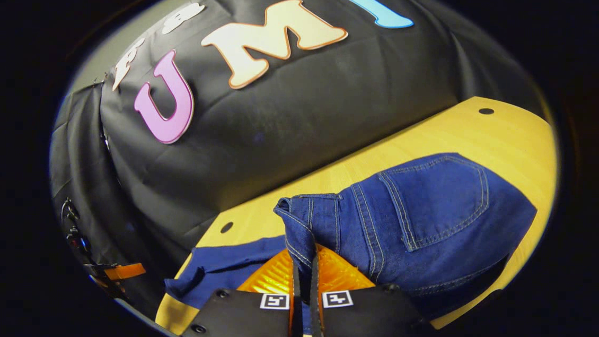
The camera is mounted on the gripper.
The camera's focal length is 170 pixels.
A straight line from the surface at (350, 67) to the waistband located at (300, 232) would be 43 cm long.
The surface at (185, 219) and the surface at (174, 163) sit about 30 cm from each other.
Relative to the camera, the waistband located at (300, 232) sits at a depth of 14 cm.
The depth of the surface at (185, 219) is 58 cm.
From the viewpoint of this photo, the surface at (389, 54) is 32 cm away.
Taking the surface at (367, 258) as the reference, the surface at (178, 181) is farther away by 37 cm.
